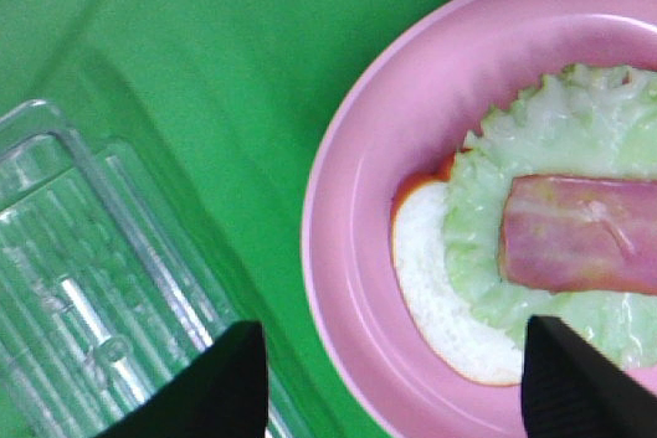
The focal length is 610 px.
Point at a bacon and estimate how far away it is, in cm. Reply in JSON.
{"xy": [648, 237], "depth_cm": 22.5}
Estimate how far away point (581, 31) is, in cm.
22.9
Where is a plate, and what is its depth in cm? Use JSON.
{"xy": [533, 22], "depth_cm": 22.8}
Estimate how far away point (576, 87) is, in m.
0.223
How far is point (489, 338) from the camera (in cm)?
24.5
